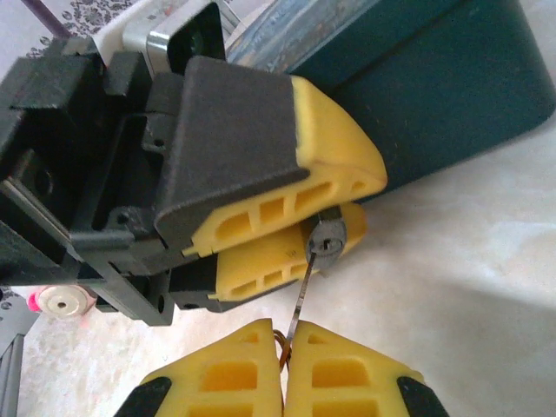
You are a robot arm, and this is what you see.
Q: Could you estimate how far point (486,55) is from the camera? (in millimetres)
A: 107 mm
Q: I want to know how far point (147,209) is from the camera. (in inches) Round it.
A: 3 in
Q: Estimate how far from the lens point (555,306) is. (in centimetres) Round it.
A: 10 cm
